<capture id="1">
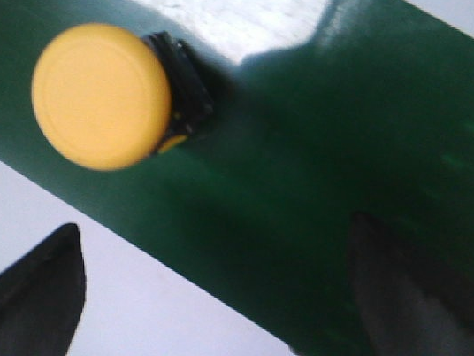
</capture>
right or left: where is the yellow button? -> left
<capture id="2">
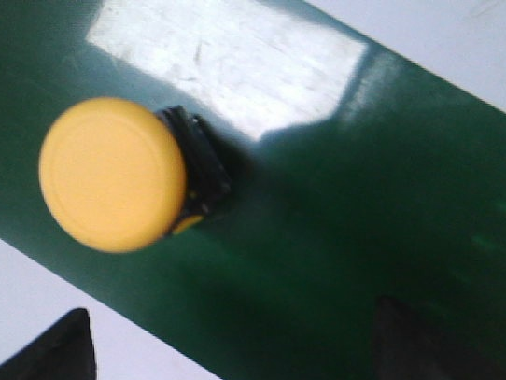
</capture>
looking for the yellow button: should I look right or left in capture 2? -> left
